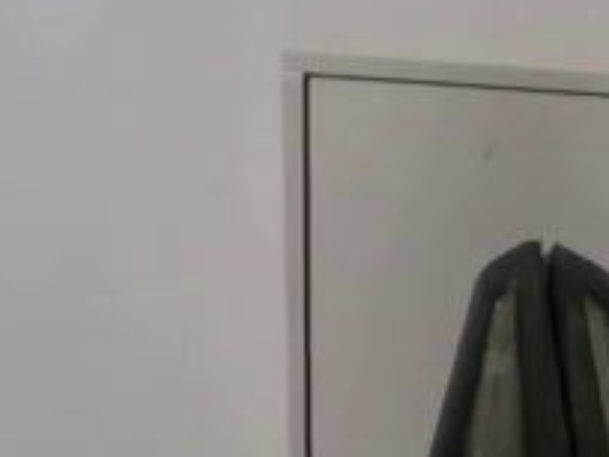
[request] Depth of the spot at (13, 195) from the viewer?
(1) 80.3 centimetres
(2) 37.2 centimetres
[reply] 1
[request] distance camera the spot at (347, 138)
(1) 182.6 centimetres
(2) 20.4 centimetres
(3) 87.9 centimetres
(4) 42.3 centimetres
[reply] 4
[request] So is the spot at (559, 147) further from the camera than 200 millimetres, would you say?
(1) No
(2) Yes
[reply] 2
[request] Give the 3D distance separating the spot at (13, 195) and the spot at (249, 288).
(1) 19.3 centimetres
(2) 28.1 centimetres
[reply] 1
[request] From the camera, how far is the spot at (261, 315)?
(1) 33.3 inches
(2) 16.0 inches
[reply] 1
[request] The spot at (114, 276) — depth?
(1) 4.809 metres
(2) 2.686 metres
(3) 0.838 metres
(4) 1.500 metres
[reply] 3
